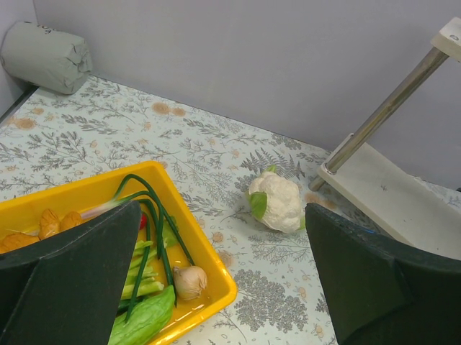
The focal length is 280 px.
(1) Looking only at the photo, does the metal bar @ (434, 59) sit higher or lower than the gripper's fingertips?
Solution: higher
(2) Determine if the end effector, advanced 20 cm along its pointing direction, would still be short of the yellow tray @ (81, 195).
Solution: no
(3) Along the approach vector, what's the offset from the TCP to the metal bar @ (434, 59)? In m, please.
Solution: 0.285 m
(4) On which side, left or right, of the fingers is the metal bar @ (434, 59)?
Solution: right
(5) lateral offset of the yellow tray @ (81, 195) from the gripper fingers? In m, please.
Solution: left 0.204 m
